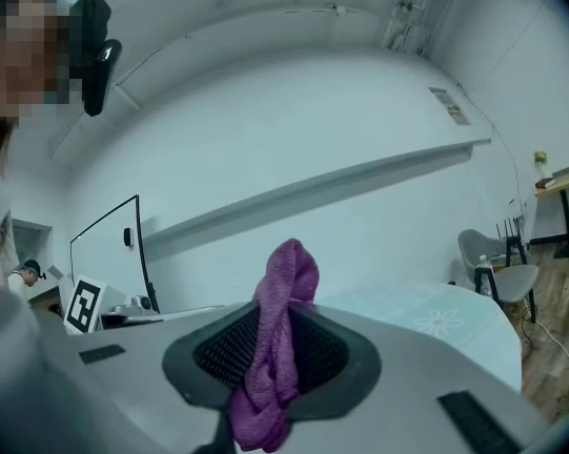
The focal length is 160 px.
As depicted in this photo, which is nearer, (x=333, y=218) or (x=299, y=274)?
(x=299, y=274)

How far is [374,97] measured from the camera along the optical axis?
100.1 centimetres

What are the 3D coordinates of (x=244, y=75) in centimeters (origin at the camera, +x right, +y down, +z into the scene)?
(-35.3, -139.3, 107.8)

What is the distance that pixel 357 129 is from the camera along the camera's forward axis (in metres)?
0.947

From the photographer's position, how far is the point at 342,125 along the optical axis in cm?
95.5

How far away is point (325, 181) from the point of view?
1.012 meters

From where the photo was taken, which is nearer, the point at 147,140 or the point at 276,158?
the point at 276,158

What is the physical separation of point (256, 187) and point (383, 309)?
877 mm

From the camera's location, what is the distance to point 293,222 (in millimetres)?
1008

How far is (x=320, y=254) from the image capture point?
3.192ft

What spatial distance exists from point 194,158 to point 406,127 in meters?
1.617

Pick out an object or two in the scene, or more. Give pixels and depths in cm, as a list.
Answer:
- cloth (278, 352): 8.5 cm

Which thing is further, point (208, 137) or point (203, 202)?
point (208, 137)

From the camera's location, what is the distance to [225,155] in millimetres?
939

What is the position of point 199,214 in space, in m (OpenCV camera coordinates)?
(-0.516, -0.071, 0.885)

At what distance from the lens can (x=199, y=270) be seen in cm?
97.6

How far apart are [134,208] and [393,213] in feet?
5.613

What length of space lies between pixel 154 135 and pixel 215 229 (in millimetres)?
1051
